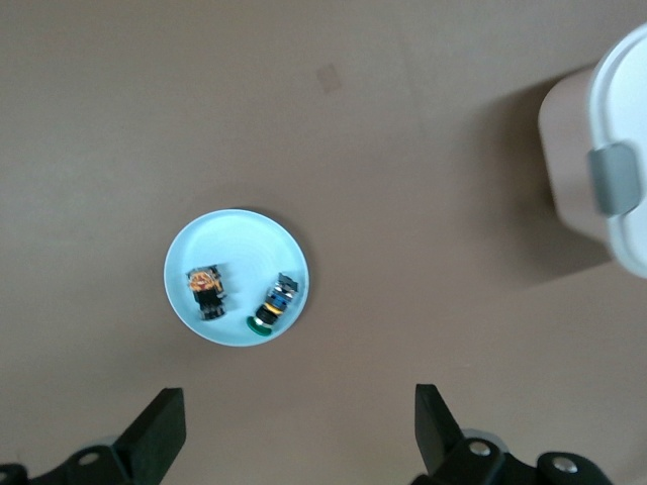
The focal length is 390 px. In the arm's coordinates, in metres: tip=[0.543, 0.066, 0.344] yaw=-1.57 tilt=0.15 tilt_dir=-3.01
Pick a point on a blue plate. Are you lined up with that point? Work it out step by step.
Blue plate: pixel (250, 248)
Where the gripper would land: (313, 229)
Error right in the picture ≈ -0.082 m
Error up in the picture ≈ -0.022 m
Picture right, in the arm's axes = (cos(yaw), sin(yaw)) = (cos(-1.57), sin(-1.57)) = (0.001, -1.000)
Picture up, in the arm's axes = (-sin(yaw), cos(yaw)) = (1.000, 0.001)
Move = error right × picture right + error up × picture up = -0.082 × (0.001, -1.000) + (-0.022) × (1.000, 0.001) = (-0.022, 0.082) m
Target = tip + move = (0.543, 0.066) + (-0.022, 0.082) = (0.521, 0.148) m
Length of the move = √((-0.022)² + 0.082²) = 0.085 m
Lined up (within 0.02 m)? 0.085 ≥ 0.02, so no
